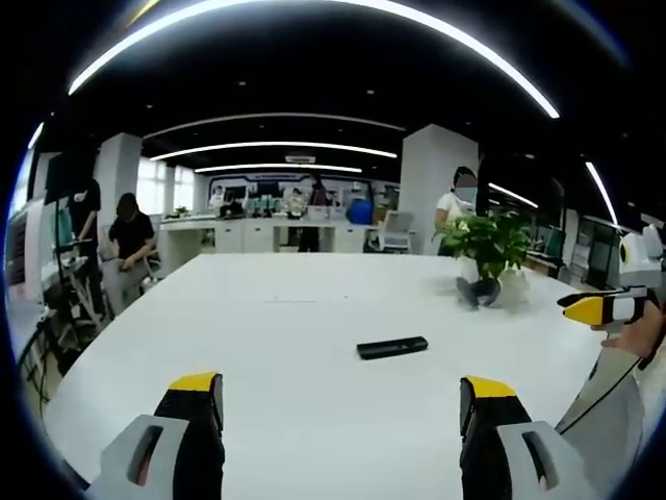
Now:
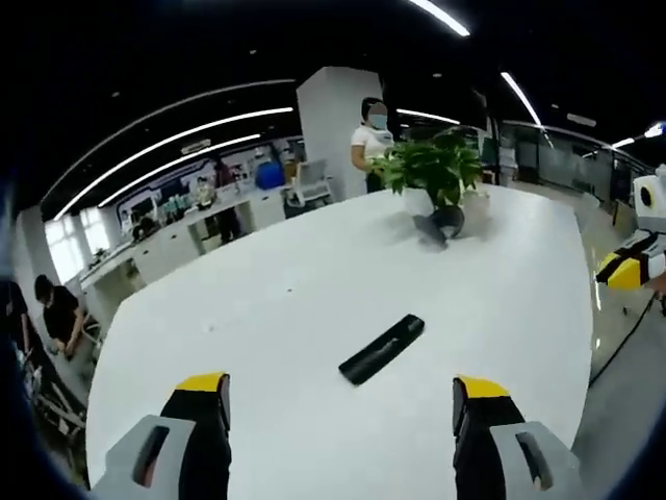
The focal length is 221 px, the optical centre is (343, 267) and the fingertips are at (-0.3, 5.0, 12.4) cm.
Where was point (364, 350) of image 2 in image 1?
[379, 343]
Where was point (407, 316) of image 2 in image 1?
[418, 337]
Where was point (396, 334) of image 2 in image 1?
[405, 344]
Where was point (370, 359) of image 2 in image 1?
[381, 350]
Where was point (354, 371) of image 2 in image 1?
[366, 352]
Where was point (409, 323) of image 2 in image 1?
[417, 341]
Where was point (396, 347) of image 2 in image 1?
[403, 350]
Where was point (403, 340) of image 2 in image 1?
[409, 348]
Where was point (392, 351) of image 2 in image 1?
[399, 351]
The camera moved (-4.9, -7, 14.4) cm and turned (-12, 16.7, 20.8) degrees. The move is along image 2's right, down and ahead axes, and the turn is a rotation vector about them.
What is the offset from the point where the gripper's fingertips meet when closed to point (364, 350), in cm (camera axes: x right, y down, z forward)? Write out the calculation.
Same point in image 1: (379, 343)
Lens distortion: small
Corrected for the turn = (379, 343) rotated by (12, -16.7, -20.8) degrees = (330, 289)
Parallax in y = 289 - 350 = -61 px
Pixels from centre = 289 - 267 = 22 px
Depth = (focal length * move down - pixels from centre * move ahead) / parallax = (221 * (-7) - 22 * 14.4) / (-61) = (-1547 - 316.8) / (-61) = -1863.8 / (-61) = 30.6 cm
Right of the camera: about 3.1 cm
Down from the camera: about 12.2 cm
From the fingertips = (right, down, depth) - fingertips = (3.1, 12.2, 30.6) - (-0.3, 5.0, 12.4) = (3.4, 7.2, 18.2) cm
Between the fingers? no
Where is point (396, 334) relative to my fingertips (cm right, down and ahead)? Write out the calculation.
Same point in image 1: (405, 344)
Lens distortion: small
Corrected for the turn = (405, 344) rotated by (12, -16.7, -20.8) degrees = (352, 280)
Parallax in y = 280 - 334 = -54 px
Pixels from centre = 280 - 267 = 13 px
Depth = (focal length * move down - pixels from centre * move ahead) / parallax = (221 * (-7) - 13 * 14.4) / (-54) = (-1547 - 187.2) / (-54) = -1734.2 / (-54) = 32.1 cm
Right of the camera: about 8.2 cm
Down from the camera: about 10.4 cm
From the fingertips = (right, down, depth) - fingertips = (8.2, 10.4, 32.1) - (-0.3, 5.0, 12.4) = (8.5, 5.4, 19.7) cm
Between the fingers? no
